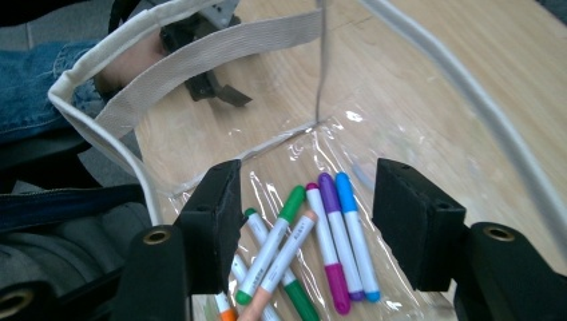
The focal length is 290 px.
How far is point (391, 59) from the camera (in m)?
0.401
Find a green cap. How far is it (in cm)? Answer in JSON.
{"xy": [296, 198], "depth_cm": 31.7}
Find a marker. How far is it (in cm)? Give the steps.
Pixel: (329, 197)
Edge pixels: (322, 173), (358, 300)
Span in pixels = √((358 − 322)² + (300 − 173)²) = 132 px
Actual span ≈ 13.3 cm
Distance = focal length × actual span / span in pixels = 290 × 13.3 / 132 = 29.2 cm
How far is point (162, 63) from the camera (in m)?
0.210
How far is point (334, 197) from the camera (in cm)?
31.6
